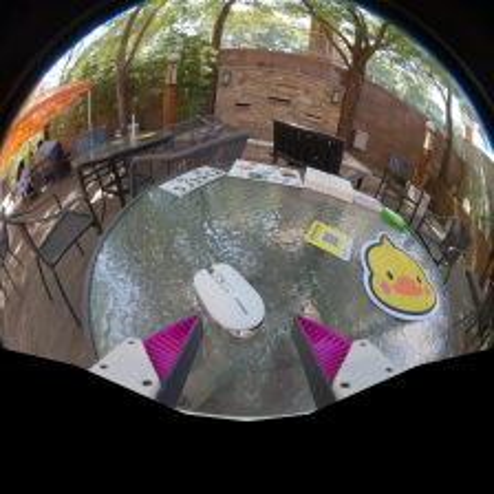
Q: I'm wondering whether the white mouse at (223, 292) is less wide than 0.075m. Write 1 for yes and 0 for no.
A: 1
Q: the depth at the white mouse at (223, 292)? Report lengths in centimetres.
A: 20.9cm, roughly.
